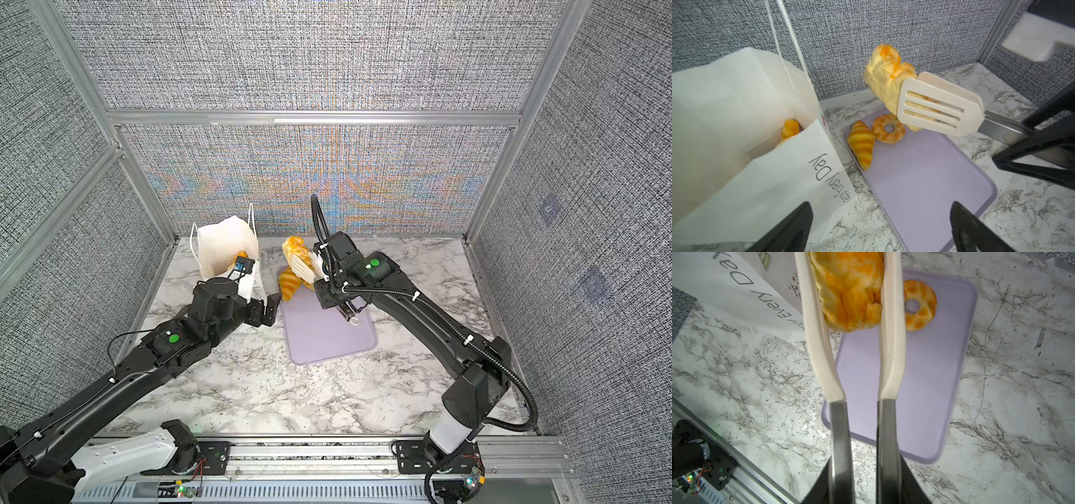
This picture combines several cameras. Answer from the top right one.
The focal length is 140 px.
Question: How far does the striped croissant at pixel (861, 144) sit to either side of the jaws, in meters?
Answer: 0.044 m to the left

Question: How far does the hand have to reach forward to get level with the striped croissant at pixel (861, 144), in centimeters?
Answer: roughly 26.2 cm

